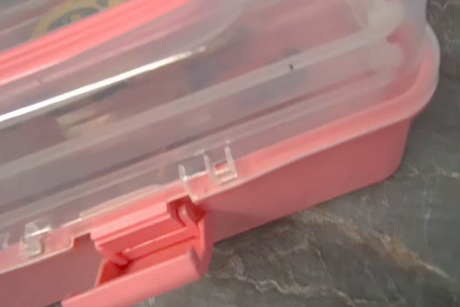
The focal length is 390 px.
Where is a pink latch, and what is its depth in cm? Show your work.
Location: (156, 243)
Edge pixels: (118, 218), (148, 299)
Size in the image = √((148 - 118)² + (299 - 218)²) = 86 px
Real size ≈ 3.1 cm
Distance = focal length · real size / size in the image = 390 · 3.1 / 86 = 14.1 cm
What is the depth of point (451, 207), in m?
0.20
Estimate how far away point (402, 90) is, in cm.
14.5
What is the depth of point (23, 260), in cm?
14.4
